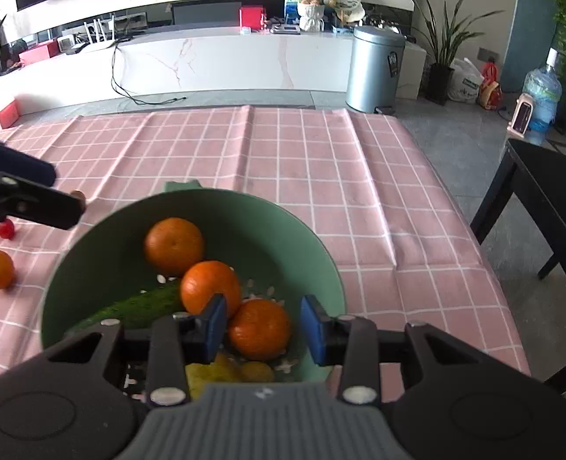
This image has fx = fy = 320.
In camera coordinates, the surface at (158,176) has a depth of 0.4 m.
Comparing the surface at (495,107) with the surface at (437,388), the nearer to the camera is the surface at (437,388).
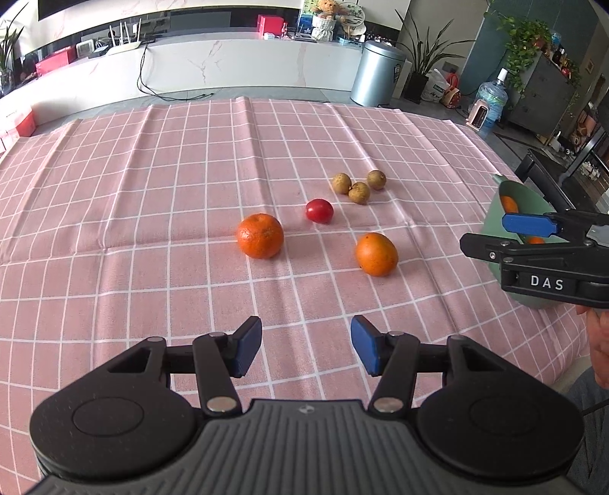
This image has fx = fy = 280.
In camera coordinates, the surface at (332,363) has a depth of 0.2 m.
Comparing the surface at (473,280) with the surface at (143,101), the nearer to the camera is the surface at (473,280).
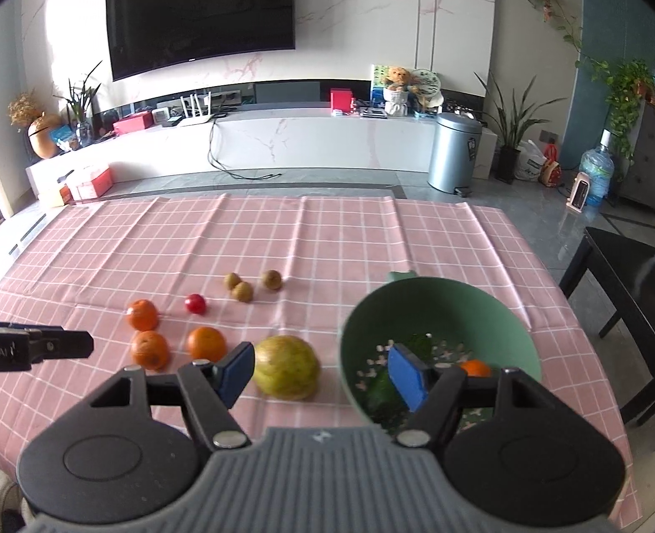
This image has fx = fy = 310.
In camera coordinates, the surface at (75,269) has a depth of 0.5 m.
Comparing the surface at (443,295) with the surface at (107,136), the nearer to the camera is the surface at (443,295).
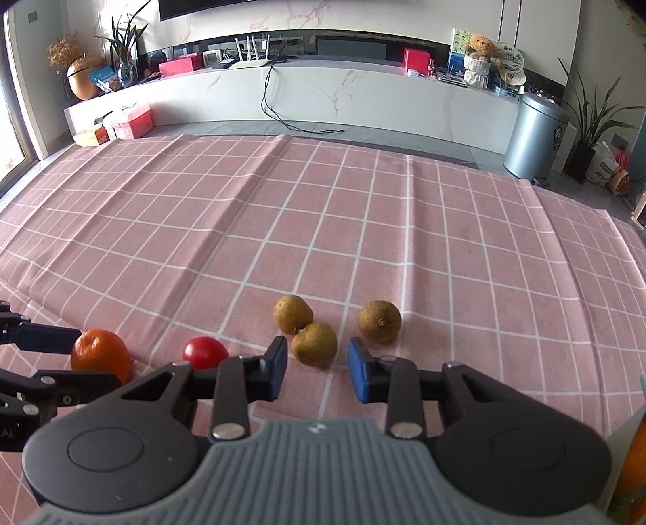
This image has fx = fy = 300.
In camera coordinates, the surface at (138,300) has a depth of 0.2 m.
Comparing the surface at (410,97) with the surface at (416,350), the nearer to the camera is the surface at (416,350).
